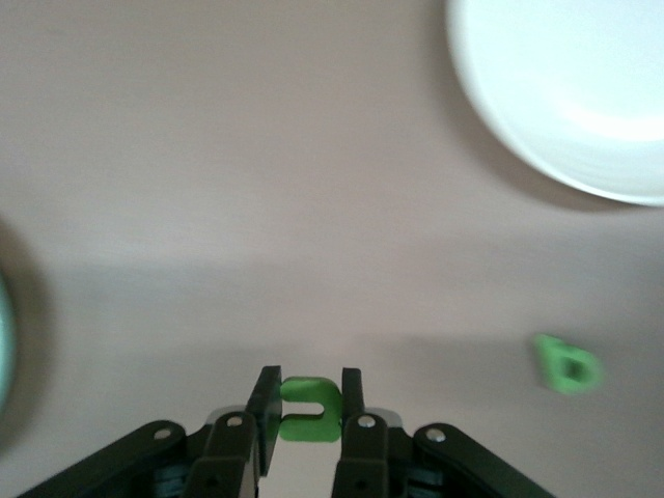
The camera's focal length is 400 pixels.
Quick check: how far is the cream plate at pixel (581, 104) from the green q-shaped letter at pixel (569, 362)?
145 mm

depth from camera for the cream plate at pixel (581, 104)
225 mm

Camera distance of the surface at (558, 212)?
228 mm

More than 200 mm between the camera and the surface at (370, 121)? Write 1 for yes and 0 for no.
1

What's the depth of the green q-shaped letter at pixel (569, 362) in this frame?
222 mm

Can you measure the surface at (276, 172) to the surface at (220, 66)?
76 mm

